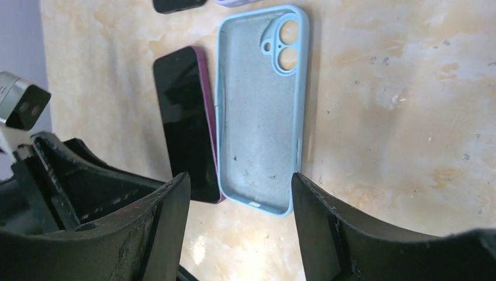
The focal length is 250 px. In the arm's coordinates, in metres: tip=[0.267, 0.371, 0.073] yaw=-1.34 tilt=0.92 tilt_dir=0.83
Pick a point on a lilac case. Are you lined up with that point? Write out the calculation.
Lilac case: at (200, 54)
Going straight down, the gripper lands at: (285, 160)
Error right in the picture ~ -0.082 m
Error up in the picture ~ 0.085 m
Picture right, in the arm's axes = (cos(yaw), sin(yaw)) = (cos(-1.34), sin(-1.34)) = (0.229, -0.973)
Picture up, in the arm's axes = (-sin(yaw), cos(yaw)) = (0.973, 0.229)
Move = error right * picture right + error up * picture up = -0.082 * (0.229, -0.973) + 0.085 * (0.973, 0.229) = (0.064, 0.099) m
Target = tip + move = (0.267, 0.371) + (0.064, 0.099) = (0.331, 0.470) m
Distance to move = sqrt(0.064**2 + 0.099**2) = 0.118 m
Lined up (within 0.02 m)? 0.118 >= 0.02, so no
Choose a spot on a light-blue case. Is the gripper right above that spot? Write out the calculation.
Light-blue case: at (259, 89)
Going straight down, the gripper lands at: (285, 160)
Error right in the picture ~ -0.023 m
Error up in the picture ~ 0.054 m
Picture right, in the arm's axes = (cos(yaw), sin(yaw)) = (cos(-1.34), sin(-1.34)) = (0.229, -0.973)
Picture up, in the arm's axes = (-sin(yaw), cos(yaw)) = (0.973, 0.229)
Move = error right * picture right + error up * picture up = -0.023 * (0.229, -0.973) + 0.054 * (0.973, 0.229) = (0.047, 0.035) m
Target = tip + move = (0.267, 0.371) + (0.047, 0.035) = (0.314, 0.406) m
Distance to move = sqrt(0.047**2 + 0.035**2) = 0.059 m
Lined up (within 0.02 m)? 0.059 >= 0.02, so no
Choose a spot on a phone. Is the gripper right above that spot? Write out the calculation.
Phone: at (179, 68)
Going straight down, the gripper lands at: (285, 160)
Error right in the picture ~ -0.107 m
Error up in the picture ~ 0.074 m
Picture right, in the arm's axes = (cos(yaw), sin(yaw)) = (cos(-1.34), sin(-1.34)) = (0.229, -0.973)
Picture up, in the arm's axes = (-sin(yaw), cos(yaw)) = (0.973, 0.229)
Move = error right * picture right + error up * picture up = -0.107 * (0.229, -0.973) + 0.074 * (0.973, 0.229) = (0.047, 0.121) m
Target = tip + move = (0.267, 0.371) + (0.047, 0.121) = (0.314, 0.492) m
Distance to move = sqrt(0.047**2 + 0.121**2) = 0.130 m
Lined up (within 0.02 m)? 0.130 >= 0.02, so no
